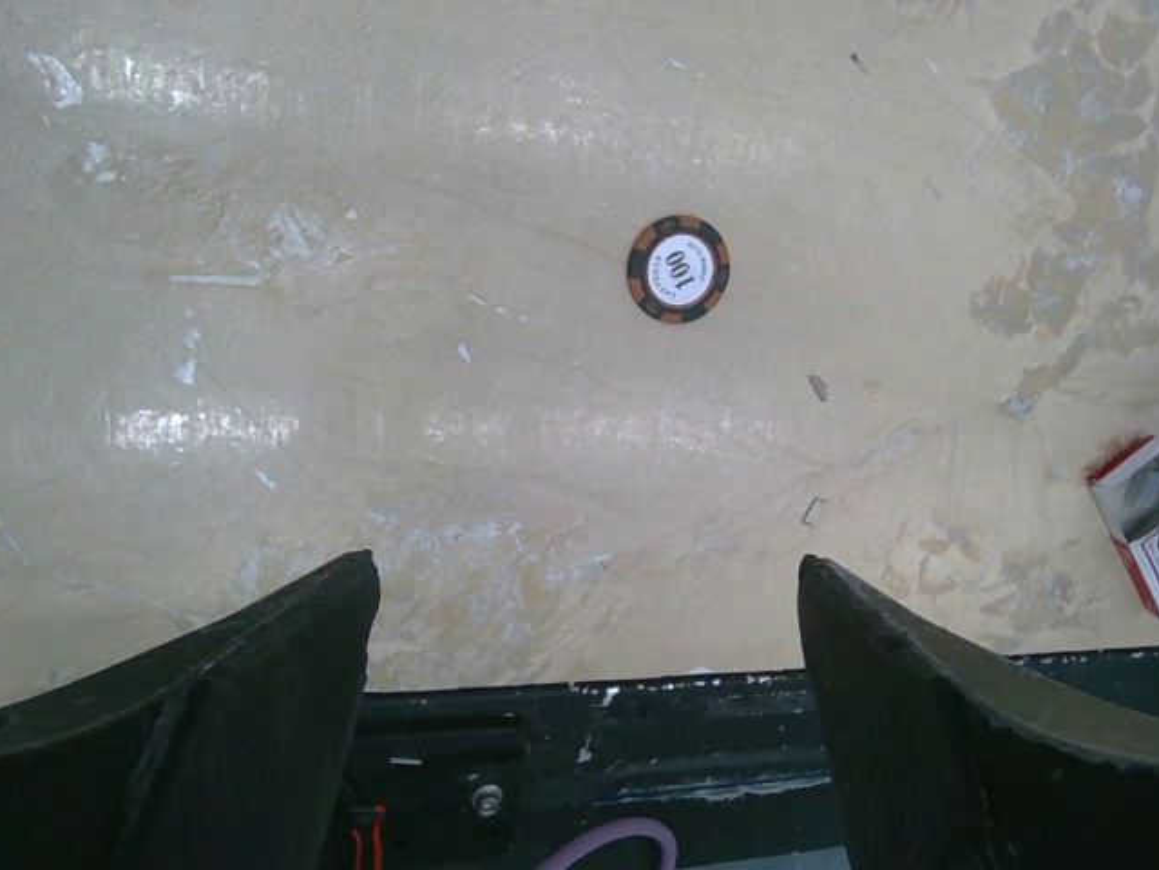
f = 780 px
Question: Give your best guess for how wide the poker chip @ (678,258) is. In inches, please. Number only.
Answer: 1.6

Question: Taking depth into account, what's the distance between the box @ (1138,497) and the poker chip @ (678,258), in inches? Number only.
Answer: 11.6

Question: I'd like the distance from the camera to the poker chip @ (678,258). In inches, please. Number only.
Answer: 11.3

